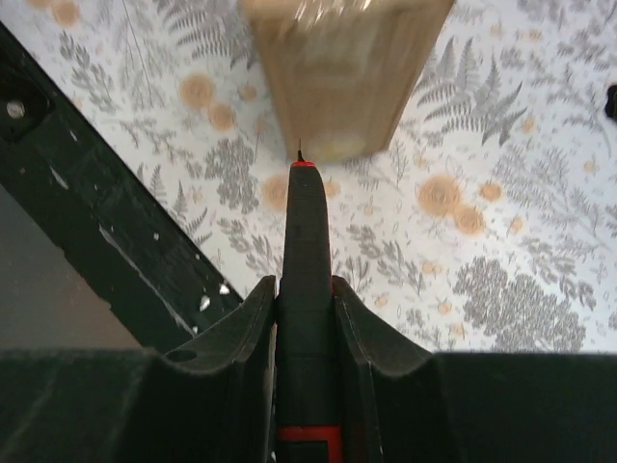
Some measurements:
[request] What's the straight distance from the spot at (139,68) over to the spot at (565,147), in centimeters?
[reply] 47.4cm
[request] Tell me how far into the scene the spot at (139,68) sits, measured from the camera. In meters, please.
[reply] 0.420m
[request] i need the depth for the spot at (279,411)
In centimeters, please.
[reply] 9.5cm
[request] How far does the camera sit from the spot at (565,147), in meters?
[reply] 0.402m
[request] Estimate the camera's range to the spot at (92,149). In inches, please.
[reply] 16.8in
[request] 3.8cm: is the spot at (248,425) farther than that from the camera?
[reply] yes
